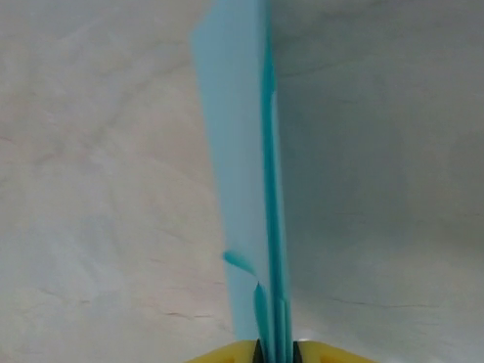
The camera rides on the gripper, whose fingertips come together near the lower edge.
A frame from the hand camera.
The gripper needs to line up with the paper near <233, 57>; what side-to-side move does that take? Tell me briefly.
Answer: Just about 2 centimeters to the left.
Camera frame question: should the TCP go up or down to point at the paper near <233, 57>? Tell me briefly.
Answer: Up, in the camera frame.
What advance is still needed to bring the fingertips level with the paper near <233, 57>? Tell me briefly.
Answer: Roughly 11 centimeters.
